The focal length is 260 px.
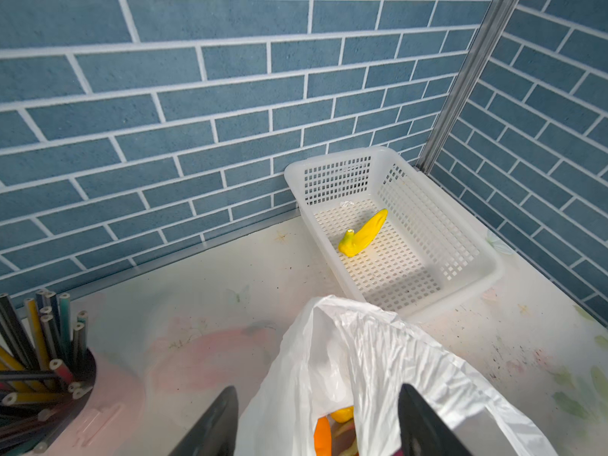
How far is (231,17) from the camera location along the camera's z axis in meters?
0.325

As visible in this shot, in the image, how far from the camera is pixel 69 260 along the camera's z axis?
413 mm

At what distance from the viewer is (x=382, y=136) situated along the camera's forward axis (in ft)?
1.991

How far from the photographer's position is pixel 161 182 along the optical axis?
0.407m

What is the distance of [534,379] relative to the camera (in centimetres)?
38.5

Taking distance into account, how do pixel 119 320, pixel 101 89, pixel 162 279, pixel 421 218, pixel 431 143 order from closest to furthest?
1. pixel 101 89
2. pixel 119 320
3. pixel 162 279
4. pixel 421 218
5. pixel 431 143

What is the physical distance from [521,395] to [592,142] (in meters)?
0.443

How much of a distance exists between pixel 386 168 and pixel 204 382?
20.43 inches

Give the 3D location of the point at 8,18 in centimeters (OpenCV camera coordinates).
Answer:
(-25.1, -16.8, 24.9)

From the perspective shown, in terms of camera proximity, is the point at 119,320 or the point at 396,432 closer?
the point at 396,432

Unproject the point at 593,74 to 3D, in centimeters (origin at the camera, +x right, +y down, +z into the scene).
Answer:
(49.9, -24.5, 43.9)

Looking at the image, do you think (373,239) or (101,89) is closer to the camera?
(101,89)

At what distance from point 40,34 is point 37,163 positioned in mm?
130

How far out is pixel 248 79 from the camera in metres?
0.378

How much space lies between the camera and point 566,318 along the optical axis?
0.460 metres

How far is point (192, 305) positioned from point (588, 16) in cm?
79.7

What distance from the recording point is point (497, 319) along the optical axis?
450 millimetres

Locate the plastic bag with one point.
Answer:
(375, 347)
